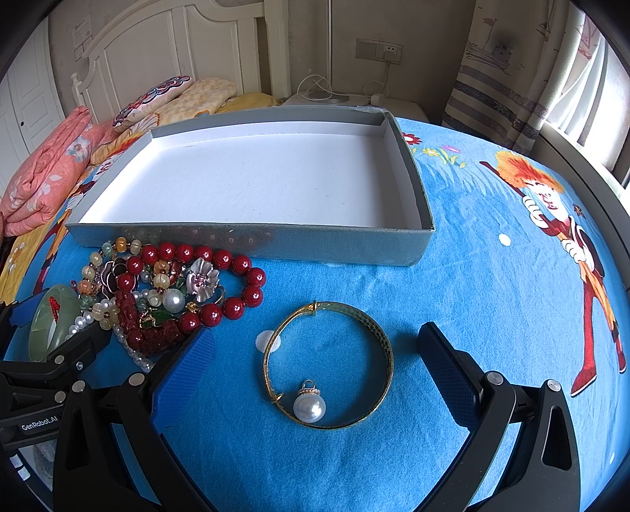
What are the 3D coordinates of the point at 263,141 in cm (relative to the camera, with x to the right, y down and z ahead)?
(-5.4, -12.1, 22.3)

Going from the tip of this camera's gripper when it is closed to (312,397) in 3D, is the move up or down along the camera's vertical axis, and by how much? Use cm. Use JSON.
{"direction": "down", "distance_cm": 1.9}

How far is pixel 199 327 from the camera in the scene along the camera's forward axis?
0.332 feet

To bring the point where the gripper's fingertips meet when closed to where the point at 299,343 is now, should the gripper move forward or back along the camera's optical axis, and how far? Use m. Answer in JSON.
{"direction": "back", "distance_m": 0.018}

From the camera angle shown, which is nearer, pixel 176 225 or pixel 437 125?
pixel 176 225

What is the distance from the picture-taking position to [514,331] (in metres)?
0.107

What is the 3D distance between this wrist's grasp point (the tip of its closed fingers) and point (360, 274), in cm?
3.7

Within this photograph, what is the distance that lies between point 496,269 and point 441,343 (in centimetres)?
9.0

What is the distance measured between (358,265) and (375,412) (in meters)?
0.080

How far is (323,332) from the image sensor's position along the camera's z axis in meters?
0.114

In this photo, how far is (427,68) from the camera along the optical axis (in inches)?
25.04

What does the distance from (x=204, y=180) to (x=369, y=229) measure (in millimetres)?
153

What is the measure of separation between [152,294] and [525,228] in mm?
284

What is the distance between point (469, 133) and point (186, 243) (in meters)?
0.738

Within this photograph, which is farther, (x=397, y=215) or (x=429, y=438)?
(x=397, y=215)

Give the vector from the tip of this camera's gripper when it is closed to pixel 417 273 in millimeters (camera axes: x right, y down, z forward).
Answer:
(58, -29, 5)

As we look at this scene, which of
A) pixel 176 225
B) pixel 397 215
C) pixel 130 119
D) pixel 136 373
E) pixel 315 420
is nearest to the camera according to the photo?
pixel 136 373

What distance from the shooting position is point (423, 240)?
0.115 m

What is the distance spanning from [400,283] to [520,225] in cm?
14.6

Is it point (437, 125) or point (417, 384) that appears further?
point (437, 125)

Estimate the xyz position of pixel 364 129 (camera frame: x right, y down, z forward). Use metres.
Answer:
(0.049, -0.135, 0.222)

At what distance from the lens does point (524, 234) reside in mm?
153

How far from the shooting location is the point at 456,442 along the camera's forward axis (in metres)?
0.076

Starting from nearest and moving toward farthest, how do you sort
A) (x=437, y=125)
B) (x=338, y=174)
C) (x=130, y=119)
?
(x=338, y=174), (x=130, y=119), (x=437, y=125)

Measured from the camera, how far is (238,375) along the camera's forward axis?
3.98 inches

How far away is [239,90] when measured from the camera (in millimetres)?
800

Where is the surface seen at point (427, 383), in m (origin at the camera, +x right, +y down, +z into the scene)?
(0.053, 0.059, 0.096)
